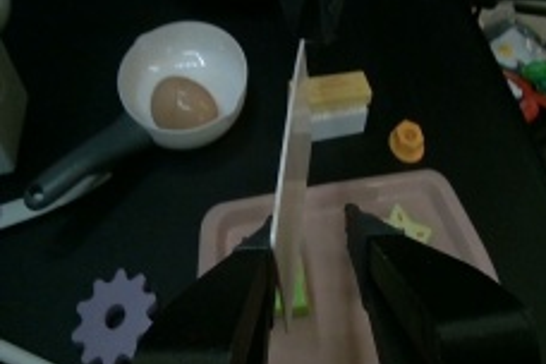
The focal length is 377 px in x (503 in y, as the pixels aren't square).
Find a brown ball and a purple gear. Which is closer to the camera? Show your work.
Brown ball: at (185, 82), depth ≈ 33.9 cm
Purple gear: at (113, 317), depth ≈ 26.9 cm
Comparison: 26.9 < 33.9
Closer: purple gear
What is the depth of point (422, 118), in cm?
38.9
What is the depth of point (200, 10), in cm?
44.5
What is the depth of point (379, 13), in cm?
47.2
